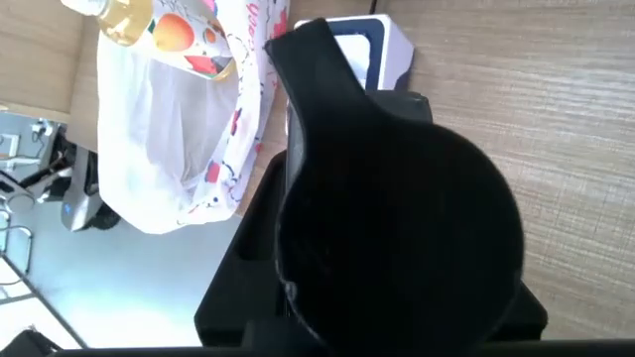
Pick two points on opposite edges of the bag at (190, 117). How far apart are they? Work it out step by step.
Real size ≈ 20.5 cm
Endpoints: (99, 117), (267, 117)
Apparent size = 267 - 99 = 168 px
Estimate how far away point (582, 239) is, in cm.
23.0
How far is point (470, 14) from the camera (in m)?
0.280
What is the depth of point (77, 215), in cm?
161.0
